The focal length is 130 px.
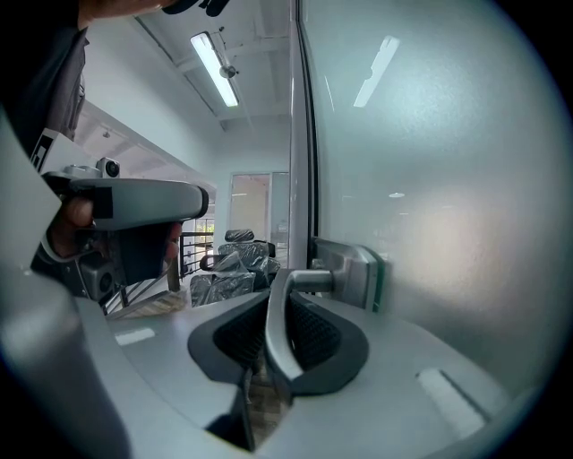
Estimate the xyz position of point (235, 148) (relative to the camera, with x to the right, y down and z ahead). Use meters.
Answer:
(-1.368, -2.165, 3.332)

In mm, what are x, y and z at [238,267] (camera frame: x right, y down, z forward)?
(-367, 332, 1030)

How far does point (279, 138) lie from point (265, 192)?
153.1cm

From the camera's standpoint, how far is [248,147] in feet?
10.892

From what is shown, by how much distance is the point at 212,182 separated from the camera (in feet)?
11.046

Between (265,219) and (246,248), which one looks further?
(265,219)

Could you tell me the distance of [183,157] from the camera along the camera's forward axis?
2.071 m

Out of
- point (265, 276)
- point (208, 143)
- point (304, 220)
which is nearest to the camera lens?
point (304, 220)

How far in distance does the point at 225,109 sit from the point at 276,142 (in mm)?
1544

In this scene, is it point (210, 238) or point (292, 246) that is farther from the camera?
point (210, 238)

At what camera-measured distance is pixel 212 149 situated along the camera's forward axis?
10.047ft

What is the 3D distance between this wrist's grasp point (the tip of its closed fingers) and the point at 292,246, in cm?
13.8

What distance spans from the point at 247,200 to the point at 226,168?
1066 millimetres

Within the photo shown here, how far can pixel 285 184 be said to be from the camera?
10.893 feet

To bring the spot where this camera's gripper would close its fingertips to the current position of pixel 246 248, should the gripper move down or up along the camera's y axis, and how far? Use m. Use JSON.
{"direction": "down", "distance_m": 0.209}

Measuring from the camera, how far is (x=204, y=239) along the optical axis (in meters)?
3.503

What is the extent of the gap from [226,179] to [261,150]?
4.105 feet

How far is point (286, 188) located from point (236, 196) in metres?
1.338

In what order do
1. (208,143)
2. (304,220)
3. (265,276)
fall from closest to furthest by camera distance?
(304,220)
(265,276)
(208,143)

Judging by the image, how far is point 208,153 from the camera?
9.533 feet

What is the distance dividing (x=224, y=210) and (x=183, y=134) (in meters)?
2.038

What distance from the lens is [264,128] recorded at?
3.243 meters

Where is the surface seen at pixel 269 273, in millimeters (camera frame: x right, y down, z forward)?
(-165, 513, 1408)

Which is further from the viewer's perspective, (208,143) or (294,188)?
(208,143)

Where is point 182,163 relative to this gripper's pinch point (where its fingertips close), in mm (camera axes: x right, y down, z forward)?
(-1993, -1282, 2033)

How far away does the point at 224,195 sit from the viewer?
11.214 ft

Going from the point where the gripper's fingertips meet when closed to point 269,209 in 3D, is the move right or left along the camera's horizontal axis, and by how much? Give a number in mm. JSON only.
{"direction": "left", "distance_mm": 357}
